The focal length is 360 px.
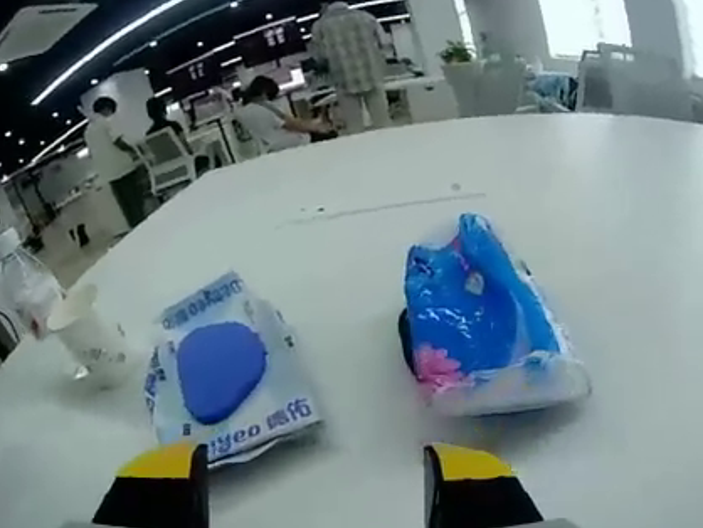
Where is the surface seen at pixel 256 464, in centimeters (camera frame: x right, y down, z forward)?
(-4.6, 10.1, 15.4)

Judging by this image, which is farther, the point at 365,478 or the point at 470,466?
the point at 365,478

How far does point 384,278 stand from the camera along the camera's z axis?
0.998 ft

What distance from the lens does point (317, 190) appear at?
41.0 cm

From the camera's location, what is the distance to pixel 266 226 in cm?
32.9

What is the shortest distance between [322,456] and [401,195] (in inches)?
13.97

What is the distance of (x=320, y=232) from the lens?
0.34m

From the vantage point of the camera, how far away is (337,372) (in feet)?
0.70

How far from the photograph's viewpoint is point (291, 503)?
142 mm

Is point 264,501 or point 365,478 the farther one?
point 365,478

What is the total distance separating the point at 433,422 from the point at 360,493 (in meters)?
0.07

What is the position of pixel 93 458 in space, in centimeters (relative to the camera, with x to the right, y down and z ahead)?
(-13.1, 9.8, 12.6)

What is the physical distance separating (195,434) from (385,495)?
105 millimetres

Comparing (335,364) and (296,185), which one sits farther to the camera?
(296,185)

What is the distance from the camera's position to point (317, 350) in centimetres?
22.5

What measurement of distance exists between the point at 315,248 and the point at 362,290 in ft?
0.20

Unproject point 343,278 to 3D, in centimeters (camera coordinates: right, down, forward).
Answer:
(-0.6, 1.2, 29.1)

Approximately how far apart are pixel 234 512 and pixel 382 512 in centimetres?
7.4

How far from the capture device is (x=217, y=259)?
0.904ft

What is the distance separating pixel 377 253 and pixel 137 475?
0.28 m

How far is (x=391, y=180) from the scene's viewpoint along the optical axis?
19.35 inches

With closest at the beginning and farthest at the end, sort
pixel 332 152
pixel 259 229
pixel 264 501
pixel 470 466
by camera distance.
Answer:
1. pixel 470 466
2. pixel 264 501
3. pixel 259 229
4. pixel 332 152

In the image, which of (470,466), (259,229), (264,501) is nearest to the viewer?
(470,466)
